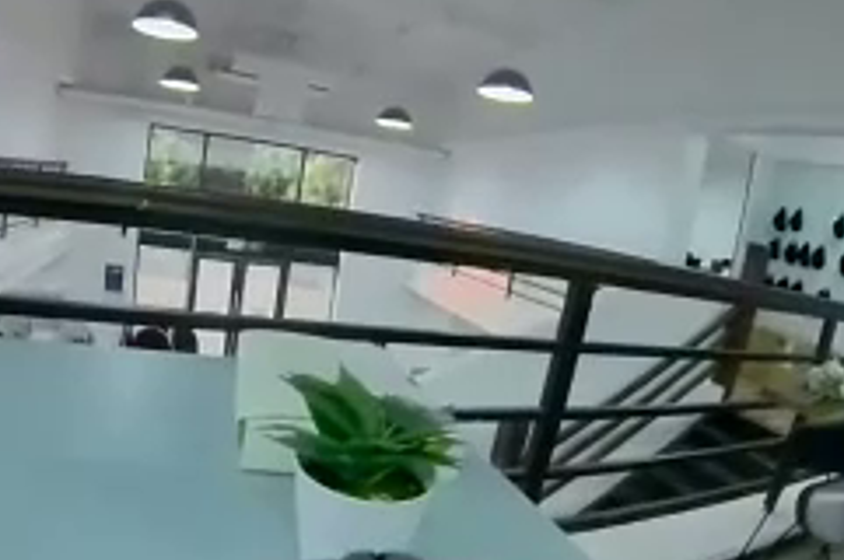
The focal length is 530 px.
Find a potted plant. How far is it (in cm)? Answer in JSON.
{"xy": [376, 456], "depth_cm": 37.5}
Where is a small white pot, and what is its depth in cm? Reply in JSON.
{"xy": [337, 523], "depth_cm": 36.2}
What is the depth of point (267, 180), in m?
7.009
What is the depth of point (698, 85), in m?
3.794
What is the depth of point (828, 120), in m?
2.805
